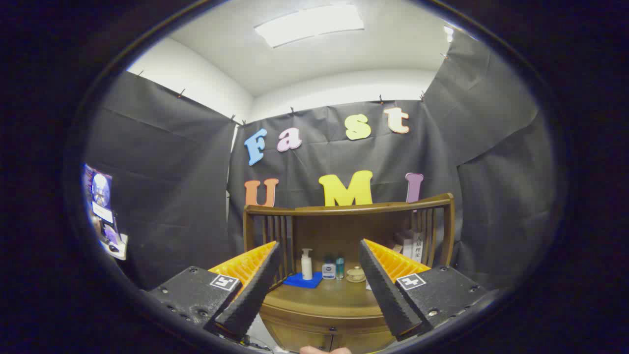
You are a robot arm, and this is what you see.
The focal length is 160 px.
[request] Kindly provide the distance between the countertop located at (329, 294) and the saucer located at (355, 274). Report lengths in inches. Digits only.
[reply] 5.7
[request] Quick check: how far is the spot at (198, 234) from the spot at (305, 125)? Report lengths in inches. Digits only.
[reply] 51.6
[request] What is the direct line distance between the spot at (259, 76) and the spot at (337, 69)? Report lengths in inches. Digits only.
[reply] 54.4
